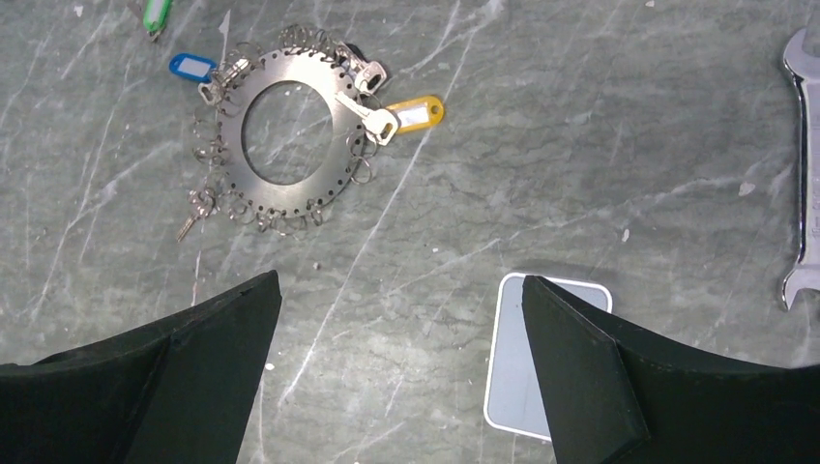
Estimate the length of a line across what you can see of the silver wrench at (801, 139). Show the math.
Real span ≈ 15.6 cm
Opposite edges: (801, 29), (801, 289)
Span in the image = 289 - 29 = 260 px
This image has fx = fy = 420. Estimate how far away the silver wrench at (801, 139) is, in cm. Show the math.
Depth = focal length × real span / span in the image = 420 × 15.6 / 260 = 25.2 cm
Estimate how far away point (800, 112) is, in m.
0.251
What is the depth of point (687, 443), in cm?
6.2
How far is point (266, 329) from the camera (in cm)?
13.7
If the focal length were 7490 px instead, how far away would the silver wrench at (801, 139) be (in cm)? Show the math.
Depth = focal length × real span / span in the image = 7490 × 15.6 / 260 = 449.4 cm
